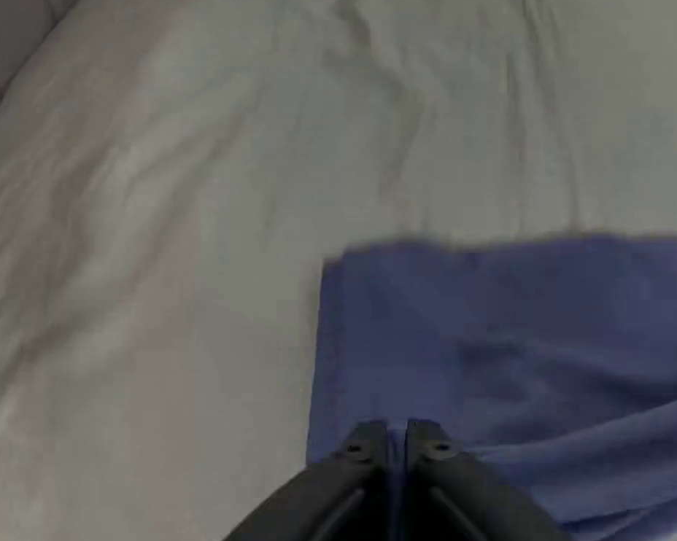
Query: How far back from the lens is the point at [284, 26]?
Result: ~32.2 centimeters.
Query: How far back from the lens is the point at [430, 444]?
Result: ~9.2 centimeters.
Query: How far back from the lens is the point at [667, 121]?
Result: ~25.1 centimeters.
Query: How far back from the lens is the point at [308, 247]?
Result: ~22.5 centimeters.
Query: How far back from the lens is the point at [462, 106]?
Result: ~26.3 centimeters.
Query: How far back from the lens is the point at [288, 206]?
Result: ~23.8 centimeters.
